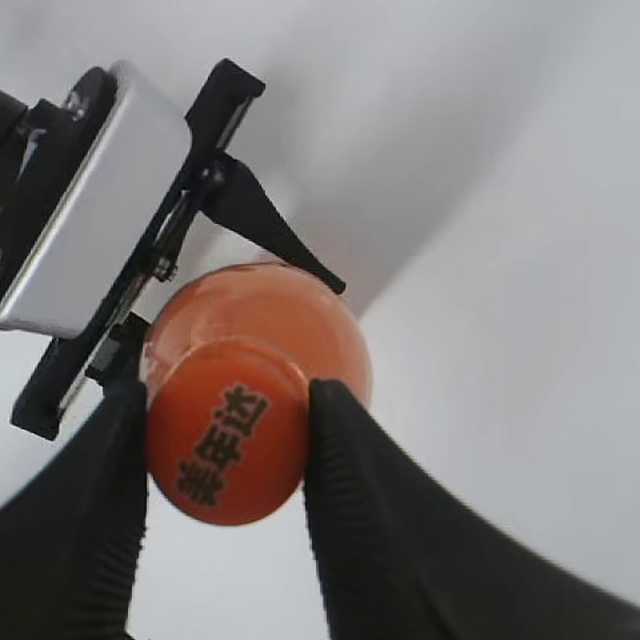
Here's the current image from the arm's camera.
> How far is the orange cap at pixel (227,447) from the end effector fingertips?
about 11 mm
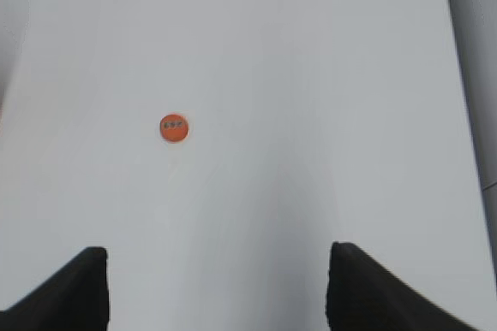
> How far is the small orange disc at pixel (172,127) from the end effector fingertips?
about 341 mm
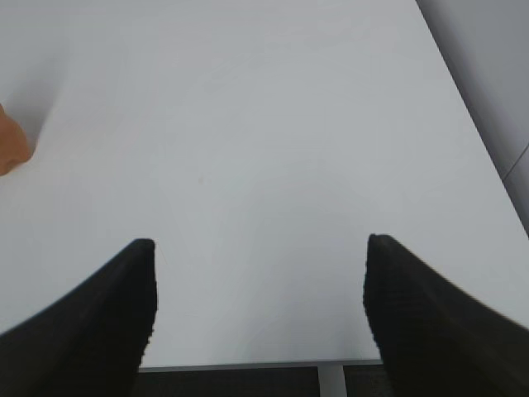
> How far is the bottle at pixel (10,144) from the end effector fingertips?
about 401 mm
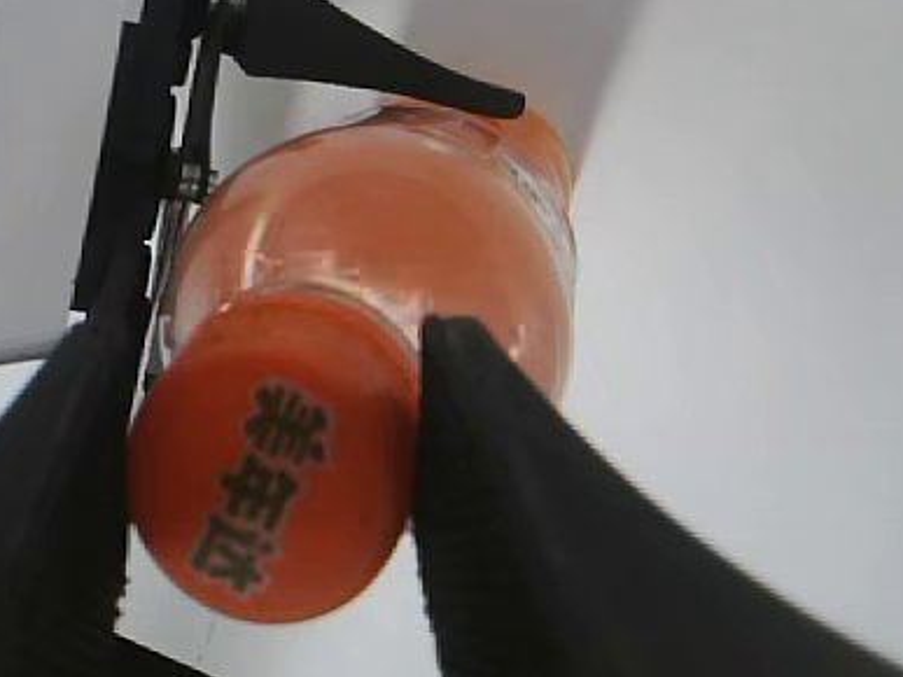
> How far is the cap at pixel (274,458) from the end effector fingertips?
about 11 mm
